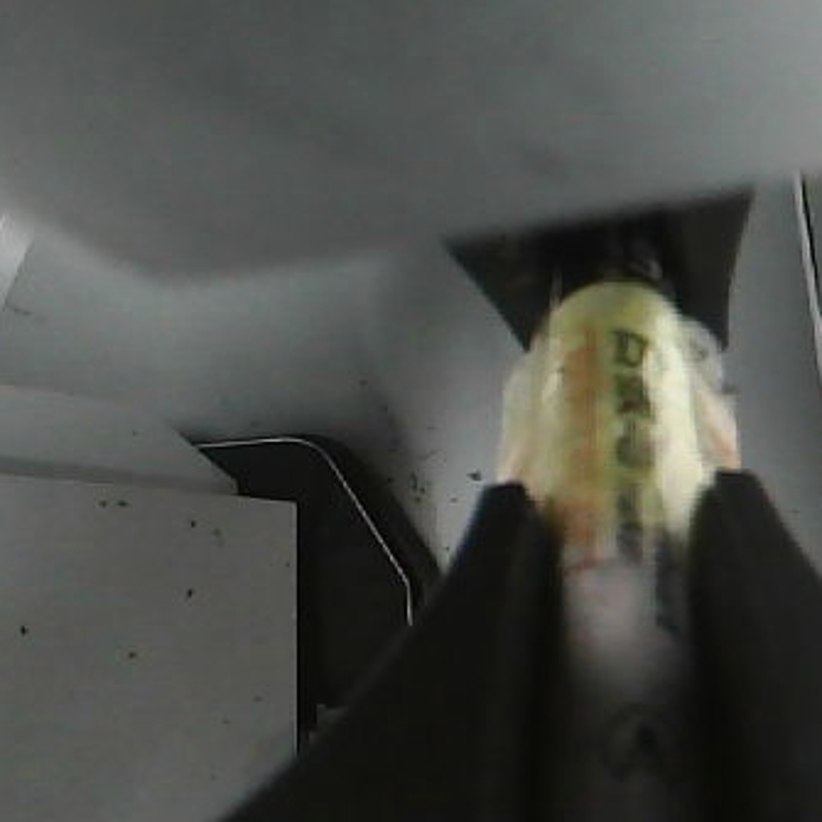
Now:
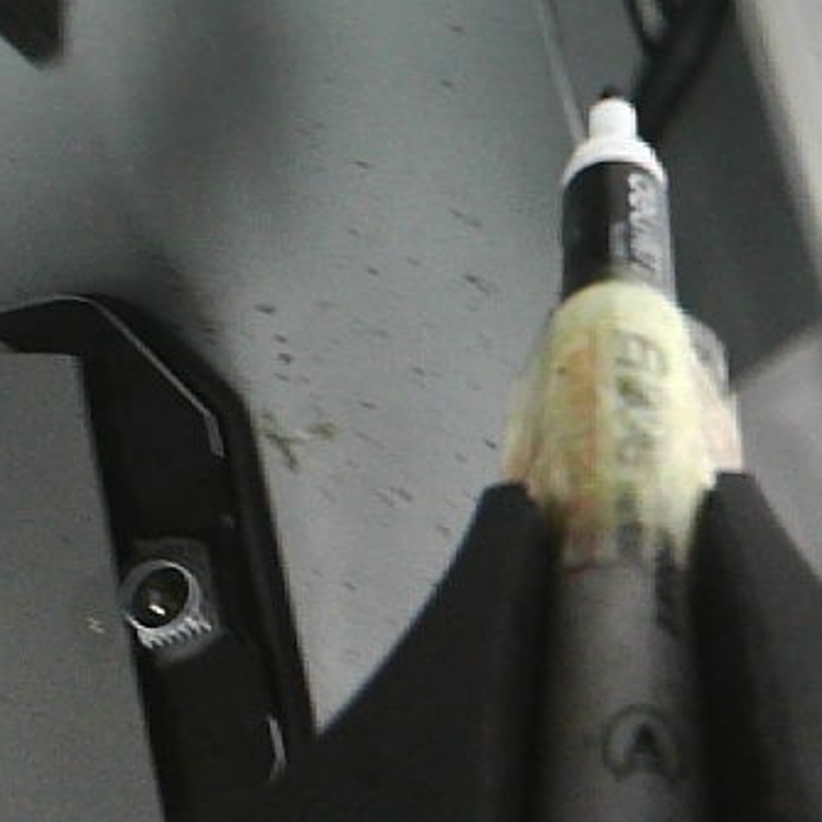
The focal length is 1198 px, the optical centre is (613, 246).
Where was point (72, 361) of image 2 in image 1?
[292, 506]
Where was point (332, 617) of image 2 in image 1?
hidden
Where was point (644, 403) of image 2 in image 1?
moved
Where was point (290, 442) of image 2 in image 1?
hidden
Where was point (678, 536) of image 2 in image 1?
moved
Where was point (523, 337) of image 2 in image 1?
hidden
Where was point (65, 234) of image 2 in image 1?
[299, 370]
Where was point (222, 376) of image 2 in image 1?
[421, 535]
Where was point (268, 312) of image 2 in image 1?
[475, 476]
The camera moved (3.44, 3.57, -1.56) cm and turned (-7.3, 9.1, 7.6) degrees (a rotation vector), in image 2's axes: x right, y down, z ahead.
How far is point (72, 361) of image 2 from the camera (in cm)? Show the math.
In image 1: (292, 506)
Lens distortion: small
With the camera's turn undone = (292, 506) rotated by (7.3, -9.1, -7.6) degrees = (117, 414)
Disparity in y = 414 - 361 = 53 px
Pixels from centre = 414 - 246 = 168 px
Depth = (focal length * move down - pixels from centre * move ahead) / disparity = (1198 * 3.57 - 168 * (-1.56)) / 53 = (4276.86 - (-262.08)) / 53 = 4538.94 / 53 = 85.6 cm
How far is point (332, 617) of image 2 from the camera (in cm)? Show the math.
In image 1: hidden, so can't triangulate
Depth: about 100.0 cm
